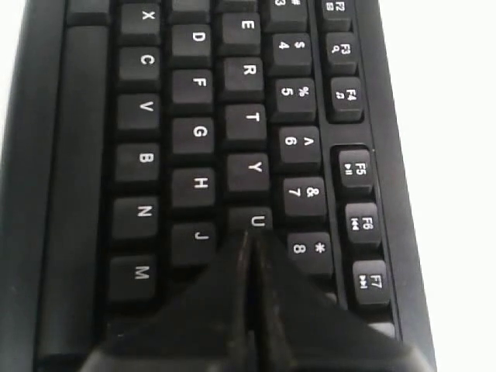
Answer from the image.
Tell me how to nudge the arm so it's aiming right at the keyboard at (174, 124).
a. 3 cm right, 4 cm down
b. 3 cm left, 4 cm up
c. 3 cm left, 4 cm down
d. 3 cm right, 4 cm up
b
Forward gap along the tool axis between gripper tips and the keyboard?
a. 1 cm
b. 2 cm
c. 3 cm
c
